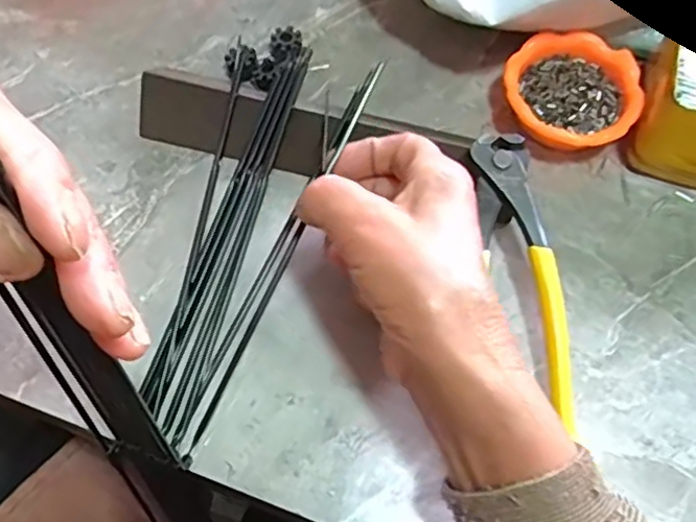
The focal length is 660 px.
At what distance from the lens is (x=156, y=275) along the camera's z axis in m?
0.35

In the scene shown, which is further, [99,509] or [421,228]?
[99,509]

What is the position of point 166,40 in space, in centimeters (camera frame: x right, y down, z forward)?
(-11.3, -13.7, 41.2)

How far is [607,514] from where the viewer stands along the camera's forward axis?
236 mm

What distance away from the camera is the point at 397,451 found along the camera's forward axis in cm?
31.6

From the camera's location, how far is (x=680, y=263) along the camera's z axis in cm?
36.6

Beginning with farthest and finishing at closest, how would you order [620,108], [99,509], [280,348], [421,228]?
1. [99,509]
2. [620,108]
3. [280,348]
4. [421,228]

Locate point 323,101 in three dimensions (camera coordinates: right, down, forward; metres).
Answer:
(-0.015, -0.095, 0.395)

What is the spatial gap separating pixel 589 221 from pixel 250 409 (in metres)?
0.21

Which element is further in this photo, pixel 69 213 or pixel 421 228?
pixel 421 228

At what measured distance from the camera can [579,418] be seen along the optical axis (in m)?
0.33

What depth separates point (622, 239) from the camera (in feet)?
1.21

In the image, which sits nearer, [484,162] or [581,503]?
[581,503]

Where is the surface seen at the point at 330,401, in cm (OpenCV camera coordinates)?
(-0.8, 6.9, 32.4)

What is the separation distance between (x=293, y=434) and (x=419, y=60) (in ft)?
0.80

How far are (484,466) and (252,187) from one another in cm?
18.4

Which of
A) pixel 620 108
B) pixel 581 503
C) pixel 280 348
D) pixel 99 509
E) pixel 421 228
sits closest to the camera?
pixel 581 503

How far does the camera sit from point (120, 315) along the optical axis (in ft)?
0.54

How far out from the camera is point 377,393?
32.9cm

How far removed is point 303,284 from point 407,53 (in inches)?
6.64

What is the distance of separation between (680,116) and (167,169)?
0.28m

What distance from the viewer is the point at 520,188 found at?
341 millimetres

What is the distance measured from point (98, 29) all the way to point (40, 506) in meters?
0.31
